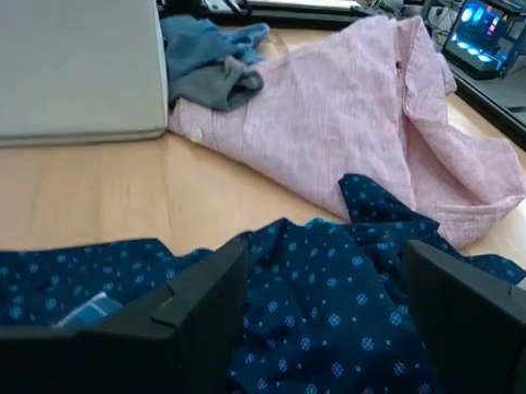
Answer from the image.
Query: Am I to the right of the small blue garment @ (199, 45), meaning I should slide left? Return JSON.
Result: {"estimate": true}
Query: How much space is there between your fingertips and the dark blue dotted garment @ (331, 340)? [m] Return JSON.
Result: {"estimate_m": 0.059}
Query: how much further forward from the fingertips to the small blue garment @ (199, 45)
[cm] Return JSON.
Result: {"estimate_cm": 33.2}
